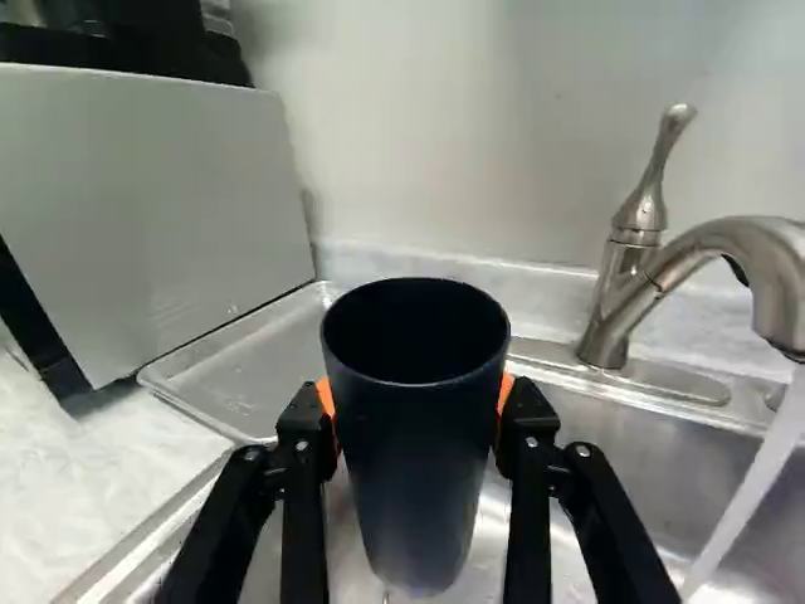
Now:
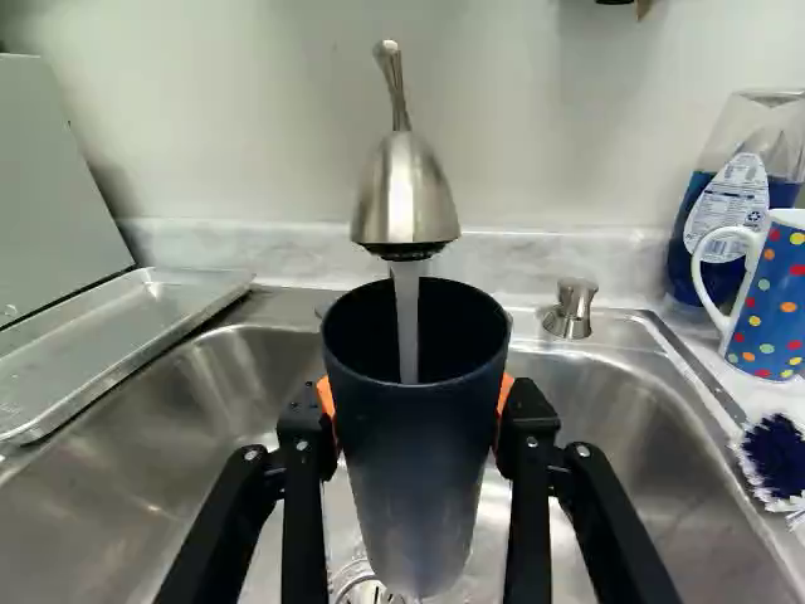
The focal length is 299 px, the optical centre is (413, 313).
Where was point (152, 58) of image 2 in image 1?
[373, 100]
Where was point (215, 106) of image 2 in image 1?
[421, 145]
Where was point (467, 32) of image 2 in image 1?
[718, 85]
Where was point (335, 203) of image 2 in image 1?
[516, 240]
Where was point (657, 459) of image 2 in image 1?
out of view
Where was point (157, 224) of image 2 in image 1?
[338, 244]
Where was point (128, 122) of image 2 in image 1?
[335, 154]
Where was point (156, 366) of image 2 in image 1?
hidden
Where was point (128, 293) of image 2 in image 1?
[310, 303]
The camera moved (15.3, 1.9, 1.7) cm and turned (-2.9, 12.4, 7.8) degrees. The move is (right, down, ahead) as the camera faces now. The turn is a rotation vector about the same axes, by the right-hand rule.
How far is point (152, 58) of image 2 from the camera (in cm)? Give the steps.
Same point in image 1: (373, 100)
Lens distortion: too large to triangulate
Depth by eye ≈ 38.3 cm
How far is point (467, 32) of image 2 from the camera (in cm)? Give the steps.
Same point in image 1: (718, 85)
Lens distortion: too large to triangulate
Depth by eye ≈ 31.8 cm
